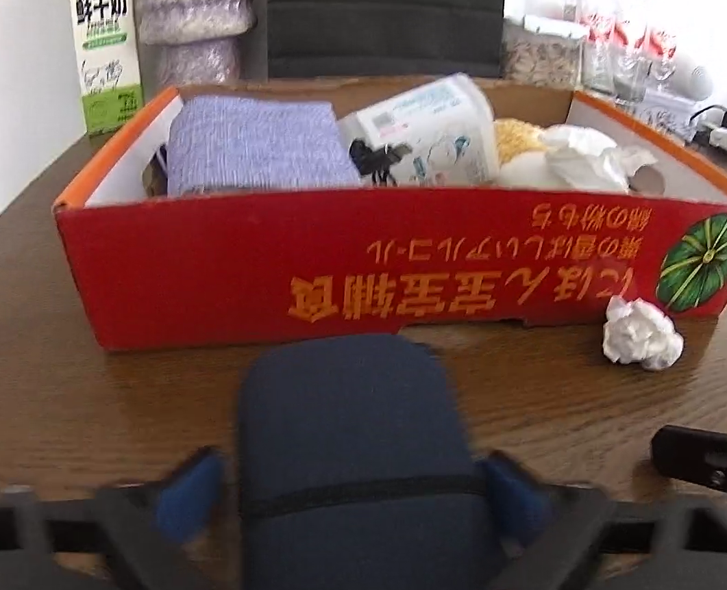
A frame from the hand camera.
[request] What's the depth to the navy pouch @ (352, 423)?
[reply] 14.1 centimetres
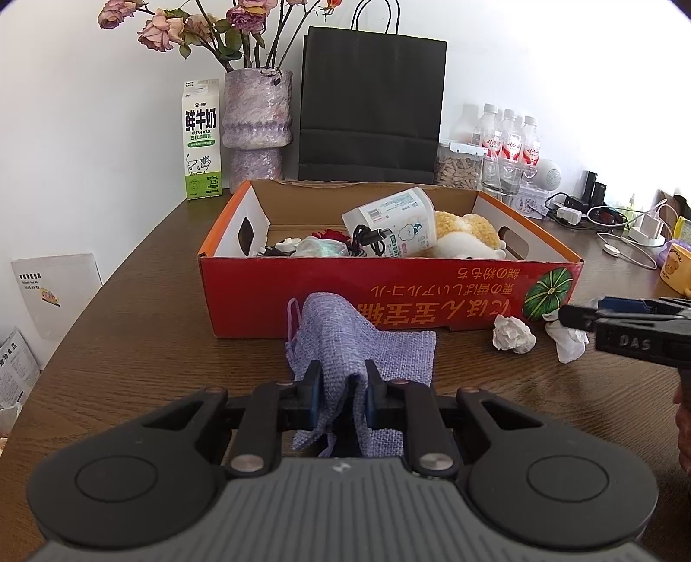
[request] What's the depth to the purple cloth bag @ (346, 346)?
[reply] 14.8 centimetres
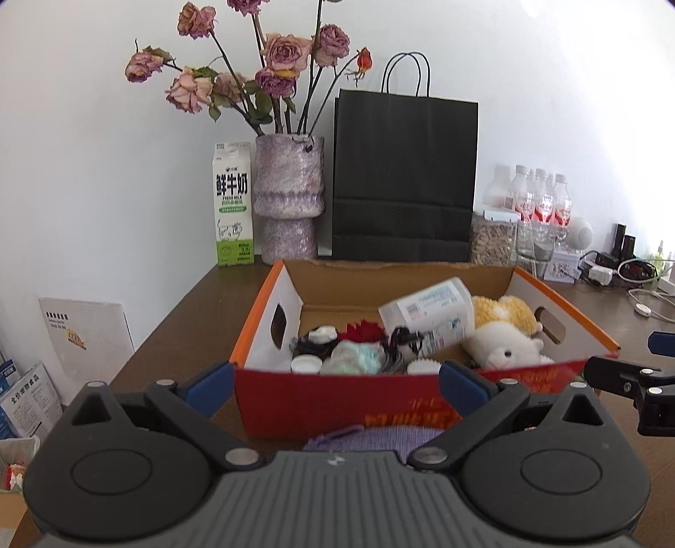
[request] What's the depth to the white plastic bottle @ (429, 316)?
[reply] 27.1 centimetres
